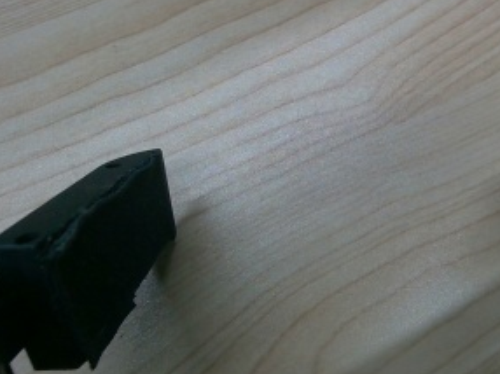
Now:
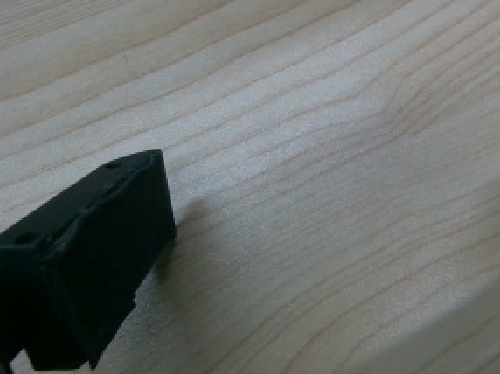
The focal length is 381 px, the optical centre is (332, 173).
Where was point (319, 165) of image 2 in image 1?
[305, 152]
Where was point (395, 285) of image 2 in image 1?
[379, 270]
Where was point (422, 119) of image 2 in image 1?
[408, 108]
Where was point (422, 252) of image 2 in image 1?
[405, 237]
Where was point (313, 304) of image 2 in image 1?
[297, 288]
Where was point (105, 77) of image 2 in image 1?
[96, 67]
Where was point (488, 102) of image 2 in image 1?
[474, 91]
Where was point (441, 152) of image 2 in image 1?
[426, 140]
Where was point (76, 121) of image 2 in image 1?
[66, 110]
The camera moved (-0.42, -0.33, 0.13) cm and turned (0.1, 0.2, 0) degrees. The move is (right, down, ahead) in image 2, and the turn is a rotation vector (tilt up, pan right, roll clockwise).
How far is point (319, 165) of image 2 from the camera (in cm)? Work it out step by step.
Match in image 1: (305, 152)
Lens distortion: small
Corrected for the turn = (305, 152) rotated by (-0.1, -0.2, 0) degrees = (304, 153)
Parallax in x = 304 - 319 = -15 px
Pixels from centre = 304 - 332 = -28 px
Depth = (focal length * move right - pixels from centre * move ahead) / parallax = (381 * (-0.42) - (-28) * 0.13) / (-15) = (-160.02 - (-3.64)) / (-15) = -156.38 / (-15) = 10.4 cm
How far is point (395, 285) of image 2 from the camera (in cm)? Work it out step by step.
Match in image 1: (379, 270)
Lens distortion: small
Corrected for the turn = (379, 270) rotated by (-0.1, -0.2, 0) degrees = (378, 271)
Parallax in x = 378 - 395 = -17 px
Pixels from centre = 378 - 332 = 46 px
Depth = (focal length * move right - pixels from centre * move ahead) / parallax = (381 * (-0.42) - 46 * 0.13) / (-17) = (-160.02 - 5.98) / (-17) = -166 / (-17) = 9.8 cm
